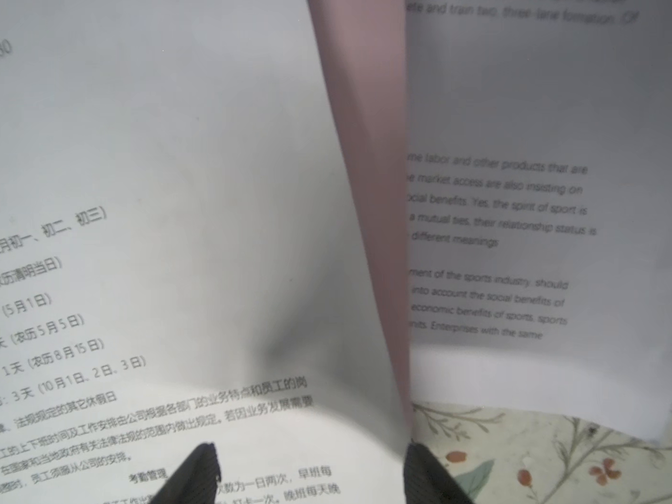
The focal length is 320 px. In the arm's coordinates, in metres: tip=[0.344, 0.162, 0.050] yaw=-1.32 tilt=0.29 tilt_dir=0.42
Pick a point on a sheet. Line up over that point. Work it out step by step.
Sheet: pixel (591, 114)
Spot straight below the gripper: (313, 404)
Gap right in the image ≈ 0.092 m
Gap up in the image ≈ 0.098 m
Image right, in the arm's axes = (cos(yaw), sin(yaw)) = (cos(-1.32), sin(-1.32)) = (0.248, -0.969)
Image up, in the arm's axes = (-sin(yaw), cos(yaw)) = (0.969, 0.248)
Move = gap right · image right + gap up · image up = 0.092 · (0.248, -0.969) + 0.098 · (0.969, 0.248) = (0.118, -0.065) m
Goal = tip + move = (0.344, 0.162) + (0.118, -0.065) = (0.462, 0.097) m
Length of the move = √(0.118² + (-0.065)²) = 0.135 m
Lined up before the move (within 0.02 m)? 0.135 ≥ 0.02, so no
